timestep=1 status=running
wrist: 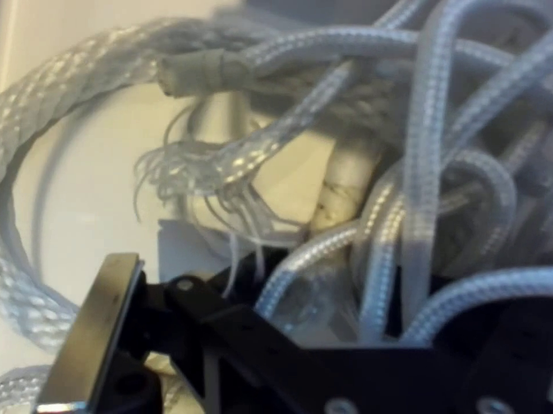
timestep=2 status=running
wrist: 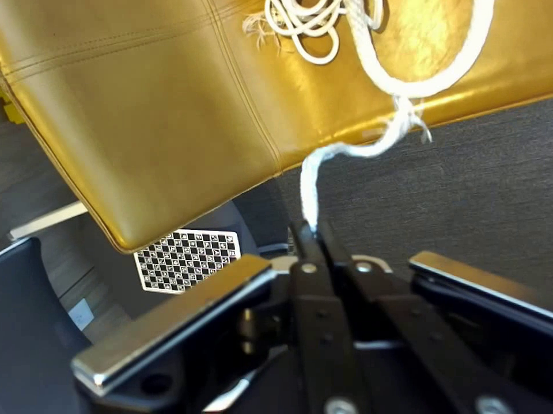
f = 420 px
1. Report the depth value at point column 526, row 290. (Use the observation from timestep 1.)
10.7 cm
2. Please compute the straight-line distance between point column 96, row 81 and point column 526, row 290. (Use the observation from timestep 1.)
14.7 cm
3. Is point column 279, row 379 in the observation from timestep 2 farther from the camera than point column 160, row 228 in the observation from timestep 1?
no
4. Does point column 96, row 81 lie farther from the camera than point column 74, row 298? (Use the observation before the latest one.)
no
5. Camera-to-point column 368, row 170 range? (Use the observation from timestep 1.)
14.5 cm
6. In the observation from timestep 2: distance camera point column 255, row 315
11.4 cm
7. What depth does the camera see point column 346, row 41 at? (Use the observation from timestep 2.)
49.1 cm
